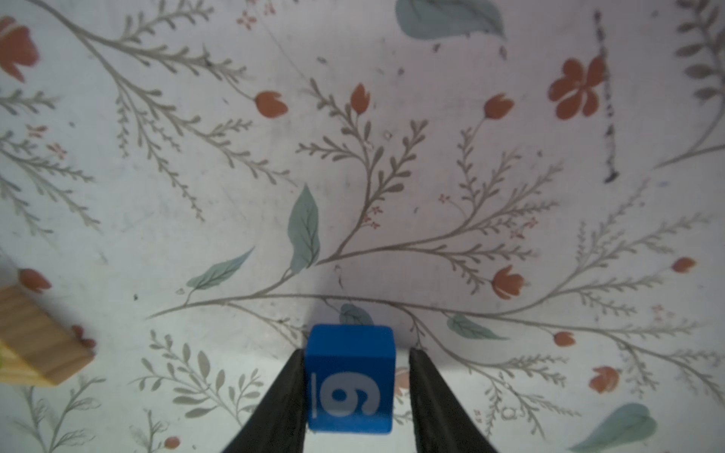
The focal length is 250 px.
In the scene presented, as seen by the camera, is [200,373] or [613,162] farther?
[200,373]

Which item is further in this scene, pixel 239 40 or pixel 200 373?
pixel 200 373

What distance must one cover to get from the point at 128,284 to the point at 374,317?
0.09m

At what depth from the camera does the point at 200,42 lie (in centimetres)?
7.6

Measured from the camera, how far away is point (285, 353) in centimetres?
9.9

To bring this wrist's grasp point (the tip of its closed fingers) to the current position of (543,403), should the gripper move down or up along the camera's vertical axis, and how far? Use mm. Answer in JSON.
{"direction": "down", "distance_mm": 18}

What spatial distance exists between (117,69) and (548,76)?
131 millimetres

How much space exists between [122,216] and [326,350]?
0.08 meters

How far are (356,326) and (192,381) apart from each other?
0.07m

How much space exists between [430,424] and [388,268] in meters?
0.04

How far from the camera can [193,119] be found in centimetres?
8.0

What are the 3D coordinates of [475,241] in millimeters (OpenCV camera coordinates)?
(39, 7, 87)

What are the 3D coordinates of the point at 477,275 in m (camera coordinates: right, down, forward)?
(0.042, 0.018, 0.089)

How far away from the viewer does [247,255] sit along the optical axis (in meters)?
0.09

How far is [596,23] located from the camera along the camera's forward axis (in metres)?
0.07

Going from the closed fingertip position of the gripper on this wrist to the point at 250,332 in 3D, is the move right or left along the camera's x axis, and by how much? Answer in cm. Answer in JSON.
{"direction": "left", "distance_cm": 4.1}

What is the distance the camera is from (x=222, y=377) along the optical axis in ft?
0.34

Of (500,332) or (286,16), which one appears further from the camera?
(500,332)

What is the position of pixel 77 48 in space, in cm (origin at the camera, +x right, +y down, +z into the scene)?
(-8.6, -4.9, 7.7)

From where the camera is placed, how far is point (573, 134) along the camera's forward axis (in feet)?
0.26

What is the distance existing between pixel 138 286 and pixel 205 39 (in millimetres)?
85

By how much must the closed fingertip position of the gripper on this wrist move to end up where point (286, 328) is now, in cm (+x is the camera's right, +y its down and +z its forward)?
(-2.7, -1.2, 0.2)

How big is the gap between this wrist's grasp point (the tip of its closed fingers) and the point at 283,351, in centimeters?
2.9

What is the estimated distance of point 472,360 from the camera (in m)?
0.10

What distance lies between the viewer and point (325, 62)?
7.6 centimetres
